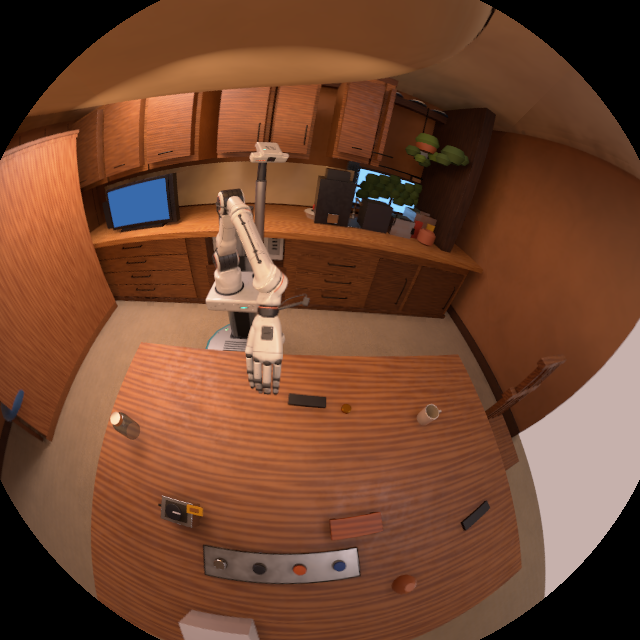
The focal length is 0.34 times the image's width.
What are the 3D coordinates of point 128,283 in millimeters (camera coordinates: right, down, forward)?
(-2371, -452, 1899)

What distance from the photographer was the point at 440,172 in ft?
6.321

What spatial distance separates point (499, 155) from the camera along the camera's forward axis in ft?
4.797

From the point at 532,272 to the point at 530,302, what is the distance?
316mm

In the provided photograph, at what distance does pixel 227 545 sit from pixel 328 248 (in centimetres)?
217.5

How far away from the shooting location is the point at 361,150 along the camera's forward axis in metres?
1.395

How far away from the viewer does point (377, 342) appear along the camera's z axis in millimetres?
2215

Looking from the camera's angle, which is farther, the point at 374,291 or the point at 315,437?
the point at 374,291

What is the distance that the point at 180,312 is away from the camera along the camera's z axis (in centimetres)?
209.2

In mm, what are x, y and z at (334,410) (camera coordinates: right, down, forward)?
(61, 383, 856)

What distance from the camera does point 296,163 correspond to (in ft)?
6.584

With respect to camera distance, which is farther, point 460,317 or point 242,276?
point 460,317

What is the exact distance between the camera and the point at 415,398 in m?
0.940

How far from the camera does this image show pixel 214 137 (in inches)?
57.51

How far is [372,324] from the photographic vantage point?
7.909 feet

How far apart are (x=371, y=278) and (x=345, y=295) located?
0.345 meters

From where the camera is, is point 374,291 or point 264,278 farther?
point 374,291

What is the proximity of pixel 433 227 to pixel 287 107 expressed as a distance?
1966mm

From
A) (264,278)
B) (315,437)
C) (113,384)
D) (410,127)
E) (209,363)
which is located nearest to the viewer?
(264,278)

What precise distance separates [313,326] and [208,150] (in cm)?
216.7

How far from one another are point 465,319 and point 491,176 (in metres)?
2.031

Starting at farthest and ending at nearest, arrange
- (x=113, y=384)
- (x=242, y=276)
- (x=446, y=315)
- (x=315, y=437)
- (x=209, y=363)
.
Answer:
(x=446, y=315) → (x=113, y=384) → (x=242, y=276) → (x=209, y=363) → (x=315, y=437)

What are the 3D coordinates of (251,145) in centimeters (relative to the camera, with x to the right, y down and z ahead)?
(-56.1, -142.8, 129.6)
